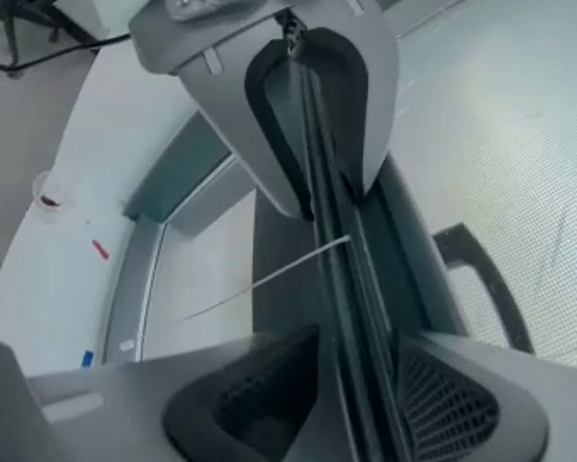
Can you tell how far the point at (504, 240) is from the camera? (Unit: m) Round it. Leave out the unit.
0.13
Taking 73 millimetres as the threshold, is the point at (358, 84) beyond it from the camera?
yep
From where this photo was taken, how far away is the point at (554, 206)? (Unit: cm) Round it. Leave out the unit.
11
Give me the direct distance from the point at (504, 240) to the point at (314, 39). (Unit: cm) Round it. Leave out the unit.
17
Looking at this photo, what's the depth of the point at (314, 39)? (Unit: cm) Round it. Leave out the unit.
10
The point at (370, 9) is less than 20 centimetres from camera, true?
yep
